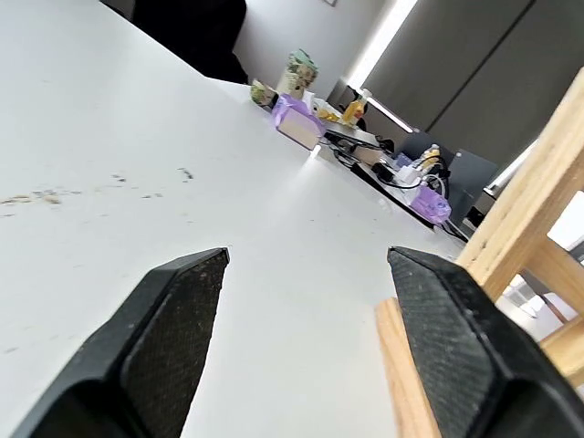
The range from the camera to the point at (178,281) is 0.068 metres.
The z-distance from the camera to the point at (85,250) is 0.149 metres.
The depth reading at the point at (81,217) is 0.163 metres.
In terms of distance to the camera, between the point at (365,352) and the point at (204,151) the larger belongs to the point at (204,151).
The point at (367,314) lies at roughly 0.259 metres from the camera.
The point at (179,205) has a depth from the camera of 0.220 metres.
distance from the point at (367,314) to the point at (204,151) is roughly 0.246 metres
